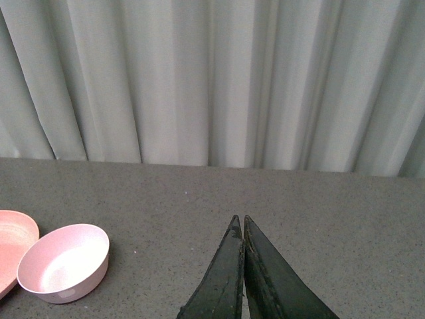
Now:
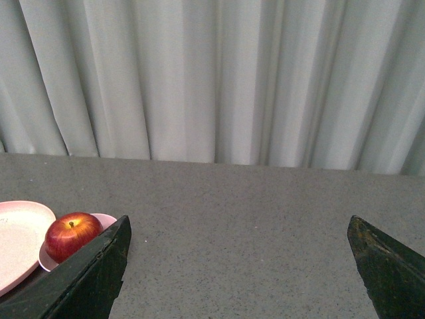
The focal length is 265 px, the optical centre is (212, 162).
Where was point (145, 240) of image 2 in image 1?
[135, 251]
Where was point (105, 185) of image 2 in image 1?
[94, 190]
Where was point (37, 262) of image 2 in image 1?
[16, 280]
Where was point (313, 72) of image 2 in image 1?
[309, 72]
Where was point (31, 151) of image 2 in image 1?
[16, 155]
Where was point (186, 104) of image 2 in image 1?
[177, 106]
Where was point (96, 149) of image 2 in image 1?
[84, 153]
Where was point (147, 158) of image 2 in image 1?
[137, 161]
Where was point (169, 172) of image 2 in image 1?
[160, 176]
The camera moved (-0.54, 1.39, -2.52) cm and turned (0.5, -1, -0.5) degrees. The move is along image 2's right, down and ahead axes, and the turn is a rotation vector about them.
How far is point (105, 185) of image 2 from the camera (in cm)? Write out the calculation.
In image 1: (94, 190)
Lens distortion: small
Without the rotation = (94, 190) rotated by (-0.5, 1, 0.5) degrees = (99, 191)
Shift in x = 99 - 105 = -6 px, too small to triangulate
Depth ≈ 62.4 cm
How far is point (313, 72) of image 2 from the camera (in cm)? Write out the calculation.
In image 1: (309, 72)
Lens distortion: small
Without the rotation = (309, 72) rotated by (-0.5, 1, 0.5) degrees = (315, 75)
Shift in y = 75 - 72 = 3 px, too small to triangulate
Depth ≈ 58.3 cm
